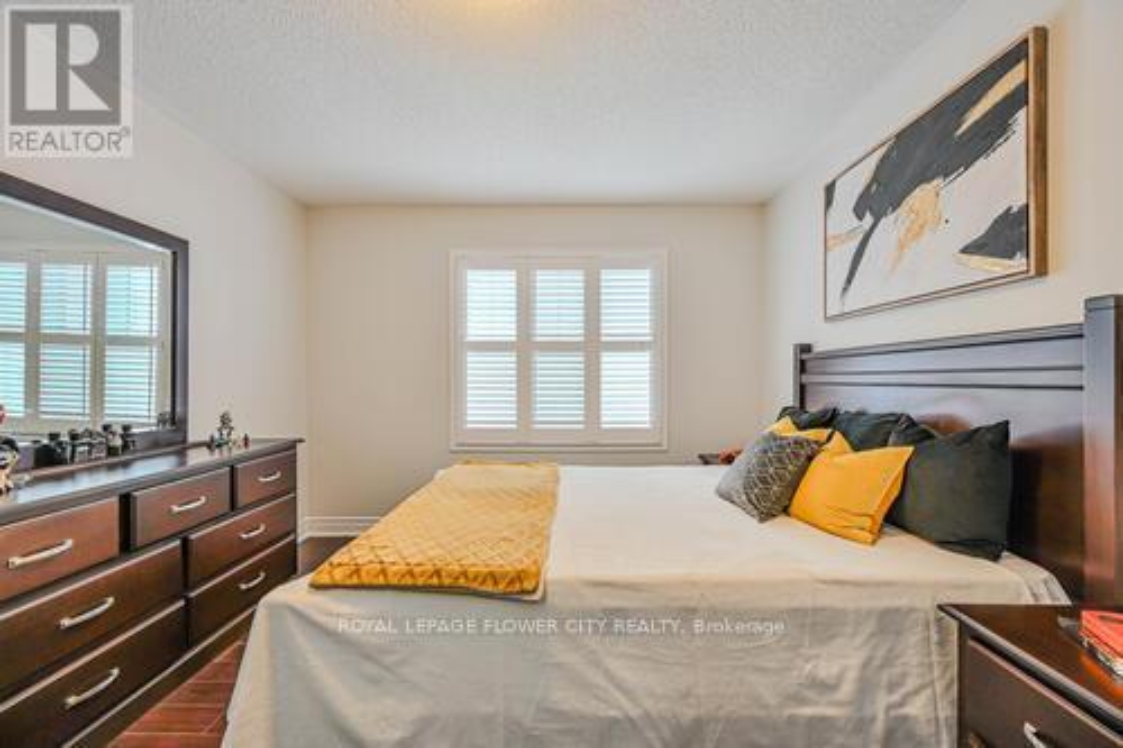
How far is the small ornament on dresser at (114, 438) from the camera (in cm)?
233.2
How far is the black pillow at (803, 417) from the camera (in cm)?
271.3
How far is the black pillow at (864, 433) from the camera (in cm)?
223.8
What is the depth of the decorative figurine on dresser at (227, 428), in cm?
276.8
